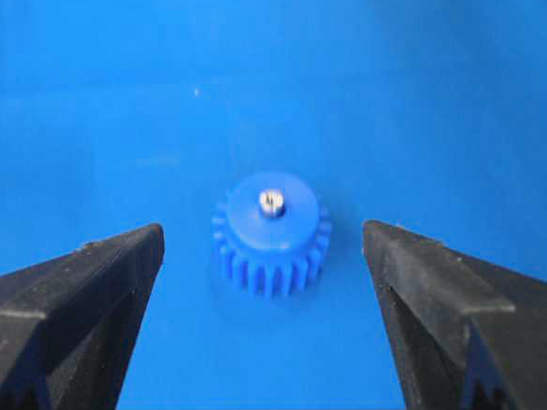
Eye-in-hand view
<question>Quick one: the small gear at (270, 234) or point (29, 354), which is farther out from the camera? It may not be in the frame, in which case answer "None".</question>
<answer>small gear at (270, 234)</answer>
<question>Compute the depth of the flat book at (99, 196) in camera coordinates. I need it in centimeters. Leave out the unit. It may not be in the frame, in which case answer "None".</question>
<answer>None</answer>
